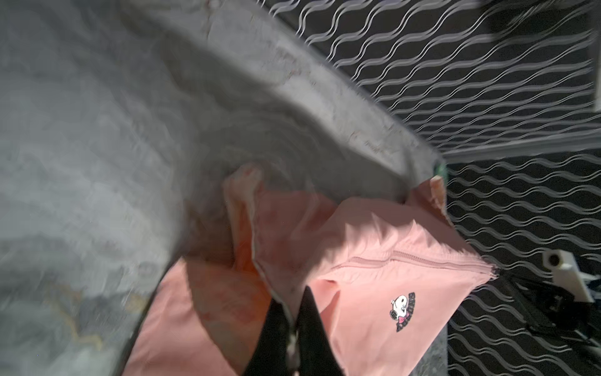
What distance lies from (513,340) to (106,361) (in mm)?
928

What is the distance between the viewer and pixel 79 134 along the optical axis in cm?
19.1

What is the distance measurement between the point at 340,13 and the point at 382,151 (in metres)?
0.28

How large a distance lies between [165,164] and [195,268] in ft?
0.36

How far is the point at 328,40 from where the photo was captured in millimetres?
406

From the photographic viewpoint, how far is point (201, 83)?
0.851 feet

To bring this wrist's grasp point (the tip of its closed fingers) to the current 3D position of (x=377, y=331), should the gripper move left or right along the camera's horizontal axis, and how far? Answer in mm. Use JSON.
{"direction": "right", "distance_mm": 103}

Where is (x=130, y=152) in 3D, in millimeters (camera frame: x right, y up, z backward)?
(-168, 27, -213)

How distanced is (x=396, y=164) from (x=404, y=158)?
0.174ft

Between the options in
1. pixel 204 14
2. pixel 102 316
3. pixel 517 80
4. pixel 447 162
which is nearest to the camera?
pixel 102 316

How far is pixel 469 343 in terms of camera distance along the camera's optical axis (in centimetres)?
65.3

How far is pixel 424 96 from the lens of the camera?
533 millimetres

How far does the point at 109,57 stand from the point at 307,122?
260 mm

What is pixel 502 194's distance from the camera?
0.68m

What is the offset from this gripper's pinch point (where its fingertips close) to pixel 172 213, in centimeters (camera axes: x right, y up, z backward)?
(-13.5, 1.7, -13.8)

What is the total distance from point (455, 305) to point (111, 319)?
0.45 metres

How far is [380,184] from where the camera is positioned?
48.8 centimetres

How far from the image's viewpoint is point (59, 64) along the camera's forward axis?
0.19 m

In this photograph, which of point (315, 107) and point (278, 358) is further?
point (315, 107)

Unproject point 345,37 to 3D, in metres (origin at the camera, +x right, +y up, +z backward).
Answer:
(0.096, 0.255, -0.398)

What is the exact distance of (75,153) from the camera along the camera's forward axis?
18.9cm

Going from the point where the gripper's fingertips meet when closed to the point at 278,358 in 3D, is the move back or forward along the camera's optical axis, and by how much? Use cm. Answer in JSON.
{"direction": "back", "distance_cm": 3.5}

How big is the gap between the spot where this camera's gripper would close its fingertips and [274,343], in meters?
0.03

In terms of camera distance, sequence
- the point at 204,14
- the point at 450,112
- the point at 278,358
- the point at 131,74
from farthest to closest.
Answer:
1. the point at 450,112
2. the point at 204,14
3. the point at 131,74
4. the point at 278,358

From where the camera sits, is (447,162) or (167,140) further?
(447,162)

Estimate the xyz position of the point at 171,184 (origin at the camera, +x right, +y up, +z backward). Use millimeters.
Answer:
(-138, -4, -233)

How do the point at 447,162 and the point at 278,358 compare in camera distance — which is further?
the point at 447,162
